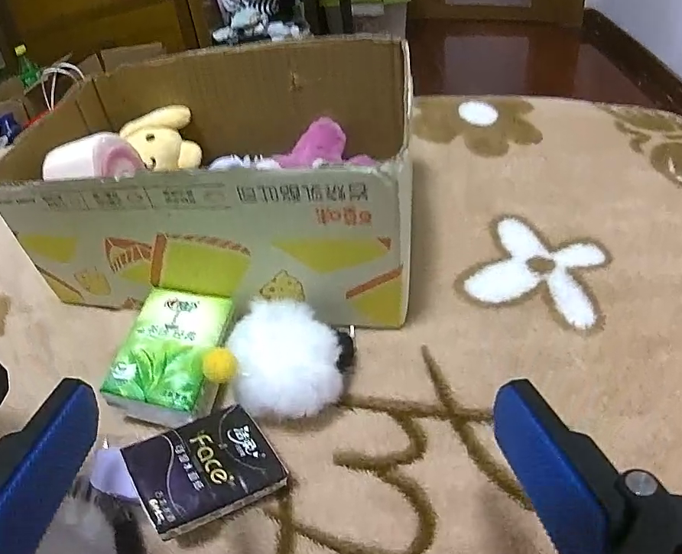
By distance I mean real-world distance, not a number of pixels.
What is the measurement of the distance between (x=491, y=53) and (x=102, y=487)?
175.0 cm

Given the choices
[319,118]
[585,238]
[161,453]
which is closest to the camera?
[161,453]

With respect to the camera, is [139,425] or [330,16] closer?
[139,425]

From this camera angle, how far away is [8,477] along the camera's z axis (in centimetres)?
6.2

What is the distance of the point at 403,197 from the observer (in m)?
0.20

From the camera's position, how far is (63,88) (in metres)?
0.91

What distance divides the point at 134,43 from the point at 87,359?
53.71 inches

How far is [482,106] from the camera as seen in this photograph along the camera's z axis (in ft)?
1.30

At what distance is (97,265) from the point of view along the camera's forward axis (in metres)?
0.26

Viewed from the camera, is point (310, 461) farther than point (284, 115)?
No

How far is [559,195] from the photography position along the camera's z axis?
1.029ft

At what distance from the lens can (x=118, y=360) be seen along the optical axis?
0.731 feet

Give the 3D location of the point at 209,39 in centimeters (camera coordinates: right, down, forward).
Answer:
(-37.5, -69.7, 122.0)

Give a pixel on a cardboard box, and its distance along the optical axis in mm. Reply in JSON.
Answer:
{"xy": [222, 230], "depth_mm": 218}

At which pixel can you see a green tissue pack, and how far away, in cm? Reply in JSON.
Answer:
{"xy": [170, 352], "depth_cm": 22.5}

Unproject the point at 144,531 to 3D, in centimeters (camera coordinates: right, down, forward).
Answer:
(-9.2, 12.7, 19.3)

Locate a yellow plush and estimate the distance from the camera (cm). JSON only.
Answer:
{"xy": [157, 134], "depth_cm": 30.5}

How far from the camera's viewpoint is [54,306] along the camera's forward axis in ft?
0.96

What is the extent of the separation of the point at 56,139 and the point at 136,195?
140 millimetres

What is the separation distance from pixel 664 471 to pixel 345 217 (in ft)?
0.67
